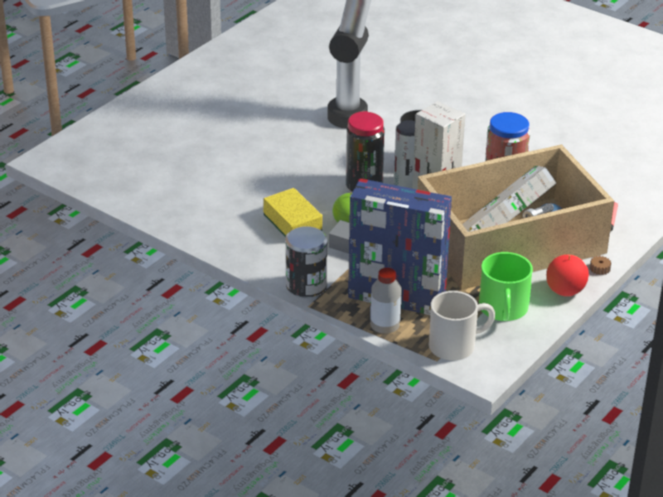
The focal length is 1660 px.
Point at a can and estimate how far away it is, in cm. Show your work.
Pixel: (306, 262)
Opposite edges: (306, 226), (306, 297)
Span in pixels = 297 - 226 = 71 px
Physical span ~ 12.7 cm
Depth = focal length * physical span / span in pixels = 1660 * 12.7 / 71 = 296.9 cm
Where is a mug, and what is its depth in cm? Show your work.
Pixel: (505, 285)
Opposite edges: (481, 284), (529, 288)
Span in pixels = sqrt((529 - 481)**2 + (288 - 284)**2) = 48 px
Physical span ~ 8.5 cm
Depth = focal length * physical span / span in pixels = 1660 * 8.5 / 48 = 294.0 cm
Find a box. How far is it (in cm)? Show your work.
Pixel: (437, 140)
Opposite edges: (414, 144), (463, 147)
Span in pixels = sqrt((463 - 414)**2 + (147 - 144)**2) = 49 px
Physical span ~ 9.2 cm
Depth = focal length * physical span / span in pixels = 1660 * 9.2 / 49 = 311.7 cm
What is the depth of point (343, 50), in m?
3.305
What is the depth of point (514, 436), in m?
3.607
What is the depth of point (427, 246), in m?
2.841
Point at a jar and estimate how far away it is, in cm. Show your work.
Pixel: (365, 148)
Opposite edges: (346, 151), (384, 151)
Span in pixels = 384 - 346 = 38 px
Physical span ~ 7.1 cm
Depth = focal length * physical span / span in pixels = 1660 * 7.1 / 38 = 310.2 cm
